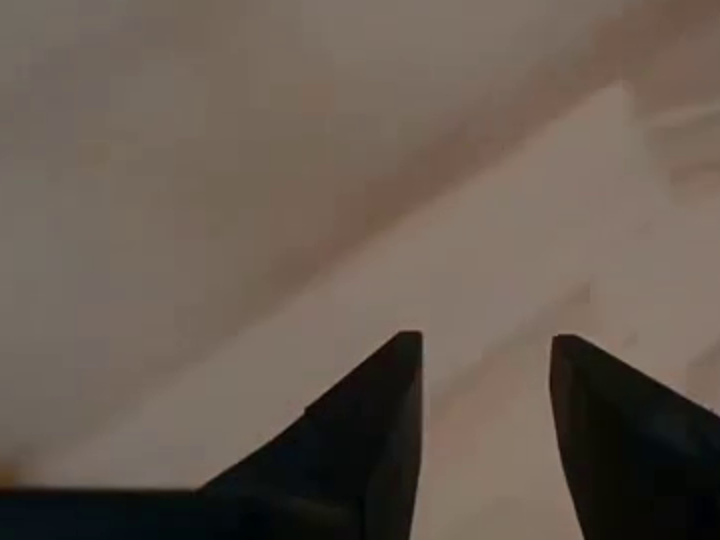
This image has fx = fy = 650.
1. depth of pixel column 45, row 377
16.6 centimetres
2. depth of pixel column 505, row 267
18.1 centimetres
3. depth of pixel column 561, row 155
17.2 centimetres
